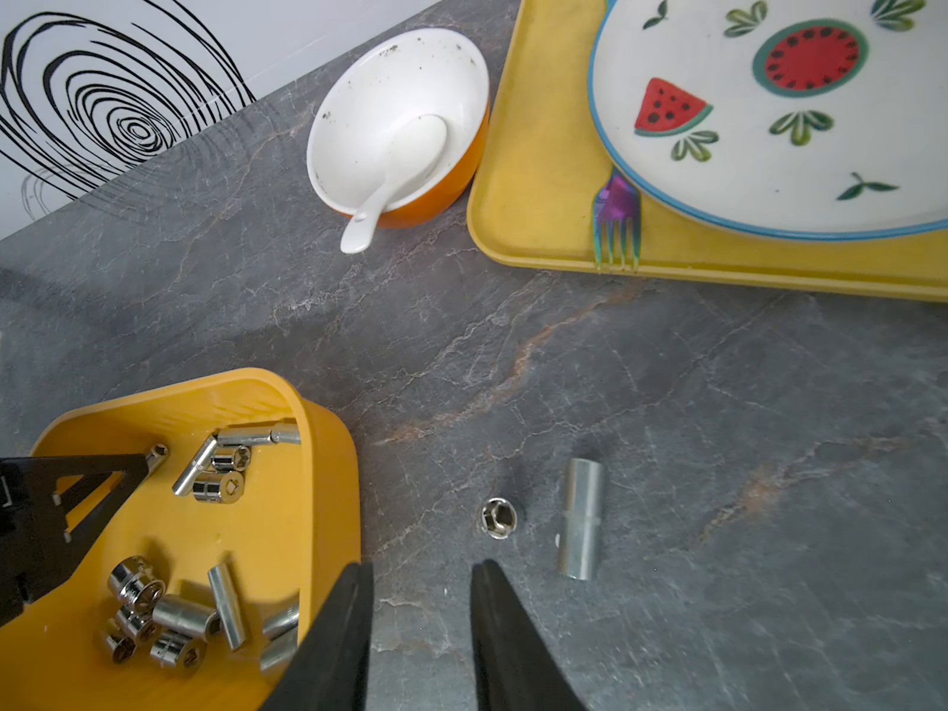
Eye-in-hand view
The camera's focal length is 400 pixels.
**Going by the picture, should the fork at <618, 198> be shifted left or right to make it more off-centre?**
right

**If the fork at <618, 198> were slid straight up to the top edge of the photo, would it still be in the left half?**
no

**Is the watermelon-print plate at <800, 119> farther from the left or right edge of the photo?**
left

